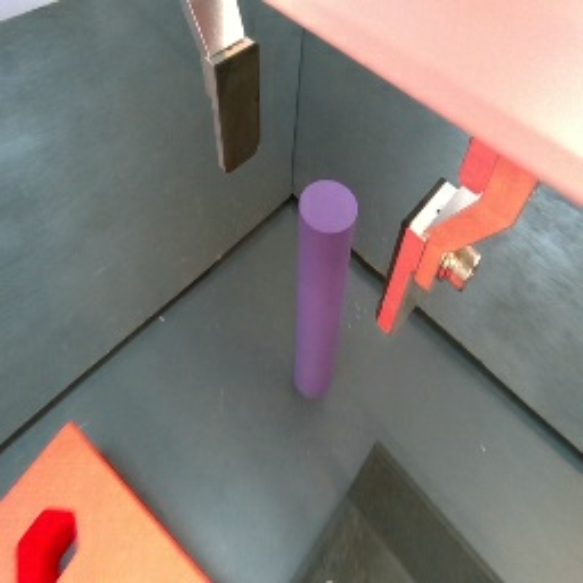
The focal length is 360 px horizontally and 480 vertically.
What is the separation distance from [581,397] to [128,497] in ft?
1.10

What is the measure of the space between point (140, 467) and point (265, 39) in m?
0.34

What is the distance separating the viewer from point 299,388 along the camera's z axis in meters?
0.30

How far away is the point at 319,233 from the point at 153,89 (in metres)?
0.23

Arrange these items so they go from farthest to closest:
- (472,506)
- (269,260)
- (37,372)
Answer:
(269,260), (37,372), (472,506)

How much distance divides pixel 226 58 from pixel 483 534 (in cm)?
28.7

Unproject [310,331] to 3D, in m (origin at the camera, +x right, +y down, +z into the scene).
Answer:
(0.018, 0.019, 0.245)

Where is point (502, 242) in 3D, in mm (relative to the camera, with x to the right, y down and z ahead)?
(187, -33, 304)

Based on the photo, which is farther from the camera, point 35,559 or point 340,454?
point 340,454

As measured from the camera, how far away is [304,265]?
0.691 feet

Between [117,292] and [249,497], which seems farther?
[117,292]

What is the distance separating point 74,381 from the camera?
300 millimetres

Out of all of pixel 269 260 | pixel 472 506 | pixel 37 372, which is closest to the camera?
pixel 472 506

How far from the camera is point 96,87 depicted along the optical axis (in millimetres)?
302

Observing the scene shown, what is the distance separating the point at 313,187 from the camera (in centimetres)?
20.3

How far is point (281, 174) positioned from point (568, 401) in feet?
1.01

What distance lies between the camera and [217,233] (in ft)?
1.19

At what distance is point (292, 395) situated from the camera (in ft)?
1.01

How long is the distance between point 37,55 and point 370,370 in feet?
1.10

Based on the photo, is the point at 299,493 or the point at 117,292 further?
the point at 117,292

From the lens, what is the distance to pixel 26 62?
27.7 centimetres

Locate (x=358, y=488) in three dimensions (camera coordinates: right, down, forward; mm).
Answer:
(53, 105, 256)

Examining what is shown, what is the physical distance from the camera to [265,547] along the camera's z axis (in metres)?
0.25
